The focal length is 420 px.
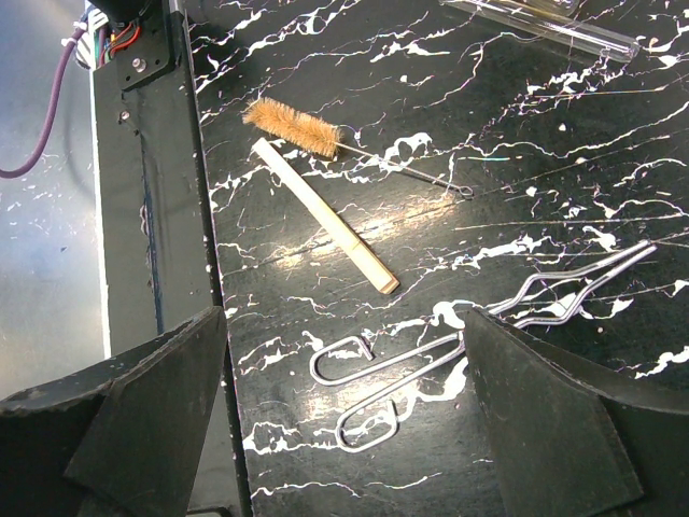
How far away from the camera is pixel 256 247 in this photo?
35.7 centimetres

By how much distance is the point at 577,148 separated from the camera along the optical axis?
0.920 feet

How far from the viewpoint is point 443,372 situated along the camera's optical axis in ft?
0.94

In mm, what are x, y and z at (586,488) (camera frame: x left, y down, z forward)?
(-42, 40, 73)

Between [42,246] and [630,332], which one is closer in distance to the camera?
[630,332]

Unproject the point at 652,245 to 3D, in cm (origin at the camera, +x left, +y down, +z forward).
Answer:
(-18.5, -1.1, 25.4)

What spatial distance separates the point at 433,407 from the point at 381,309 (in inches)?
2.99

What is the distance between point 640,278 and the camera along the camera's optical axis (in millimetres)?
254

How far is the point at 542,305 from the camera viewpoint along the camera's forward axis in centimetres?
27.1

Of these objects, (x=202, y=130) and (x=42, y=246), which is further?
(x=42, y=246)

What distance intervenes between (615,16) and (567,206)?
13.8 cm

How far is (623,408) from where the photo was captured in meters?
0.06

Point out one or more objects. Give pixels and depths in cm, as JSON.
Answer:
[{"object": "brown brush", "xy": [294, 126], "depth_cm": 34.3}, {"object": "pale wooden stick", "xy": [323, 215], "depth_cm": 32.2}]

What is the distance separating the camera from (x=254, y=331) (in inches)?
13.54

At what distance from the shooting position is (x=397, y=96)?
13.18 inches

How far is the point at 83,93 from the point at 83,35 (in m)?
0.08

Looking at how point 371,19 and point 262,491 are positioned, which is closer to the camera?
point 262,491

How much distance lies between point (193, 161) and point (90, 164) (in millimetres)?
139
